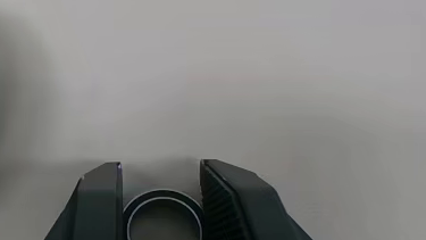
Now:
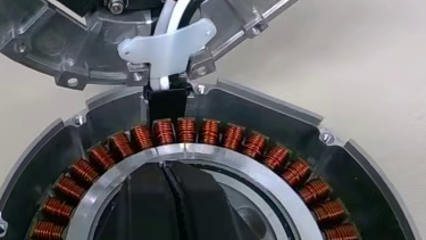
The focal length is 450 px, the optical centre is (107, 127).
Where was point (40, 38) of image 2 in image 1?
out of view
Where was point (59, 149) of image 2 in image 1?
out of view
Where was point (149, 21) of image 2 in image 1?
out of view
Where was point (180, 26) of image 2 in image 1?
out of view
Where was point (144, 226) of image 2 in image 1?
on the gripper
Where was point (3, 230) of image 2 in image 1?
out of view
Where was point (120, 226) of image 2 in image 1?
on the gripper
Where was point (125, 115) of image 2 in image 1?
out of view
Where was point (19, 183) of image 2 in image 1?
out of view
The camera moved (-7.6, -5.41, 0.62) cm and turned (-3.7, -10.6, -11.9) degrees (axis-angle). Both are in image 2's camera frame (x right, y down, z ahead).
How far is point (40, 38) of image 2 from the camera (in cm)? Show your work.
Match in image 1: out of view, so can't triangulate
Depth by eye ≈ 10.3 cm
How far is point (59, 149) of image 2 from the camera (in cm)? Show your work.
Match in image 1: out of view, so can't triangulate
Depth by eye ≈ 11.7 cm
